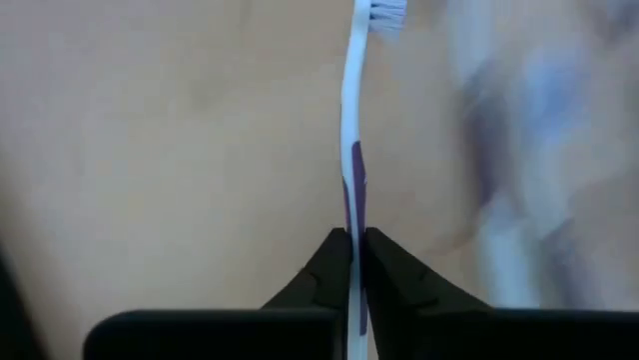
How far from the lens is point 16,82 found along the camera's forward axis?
148 millimetres

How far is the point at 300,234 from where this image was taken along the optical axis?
14.1 cm

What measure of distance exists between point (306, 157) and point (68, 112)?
0.112 m

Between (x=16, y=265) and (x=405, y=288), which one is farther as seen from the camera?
(x=16, y=265)

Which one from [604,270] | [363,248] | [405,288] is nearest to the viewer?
[405,288]

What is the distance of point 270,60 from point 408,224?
93 millimetres

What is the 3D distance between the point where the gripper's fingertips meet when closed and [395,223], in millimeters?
36

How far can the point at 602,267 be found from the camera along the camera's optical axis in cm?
13.3

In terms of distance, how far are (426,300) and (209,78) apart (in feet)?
0.418

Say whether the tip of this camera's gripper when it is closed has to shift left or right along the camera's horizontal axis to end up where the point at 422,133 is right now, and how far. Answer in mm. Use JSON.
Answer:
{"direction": "right", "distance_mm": 32}

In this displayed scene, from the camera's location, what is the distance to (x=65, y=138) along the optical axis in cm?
14.7

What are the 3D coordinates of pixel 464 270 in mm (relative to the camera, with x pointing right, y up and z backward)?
(60, -37, -136)

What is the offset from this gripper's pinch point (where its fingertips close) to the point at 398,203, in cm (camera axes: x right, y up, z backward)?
(2.2, 1.0, -2.8)

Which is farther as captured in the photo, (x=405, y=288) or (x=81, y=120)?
(x=81, y=120)

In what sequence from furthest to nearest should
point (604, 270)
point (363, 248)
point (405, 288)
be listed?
point (604, 270), point (363, 248), point (405, 288)

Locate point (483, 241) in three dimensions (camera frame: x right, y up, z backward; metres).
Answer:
(0.068, -0.024, -0.135)

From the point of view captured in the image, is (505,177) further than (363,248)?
Yes

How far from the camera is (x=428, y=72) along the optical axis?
0.135 metres

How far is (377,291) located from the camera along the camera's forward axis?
79mm

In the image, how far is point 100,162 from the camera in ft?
0.480

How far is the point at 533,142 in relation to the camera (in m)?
0.133

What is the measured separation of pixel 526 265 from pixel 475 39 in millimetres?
97

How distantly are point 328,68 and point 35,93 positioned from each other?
0.136 m

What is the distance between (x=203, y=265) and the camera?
14.4 cm

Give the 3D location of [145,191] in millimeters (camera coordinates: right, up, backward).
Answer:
(-80, -4, -145)

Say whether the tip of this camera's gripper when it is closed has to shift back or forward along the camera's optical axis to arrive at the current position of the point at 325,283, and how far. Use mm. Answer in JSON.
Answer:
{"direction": "back", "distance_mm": 42}

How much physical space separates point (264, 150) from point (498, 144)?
99mm
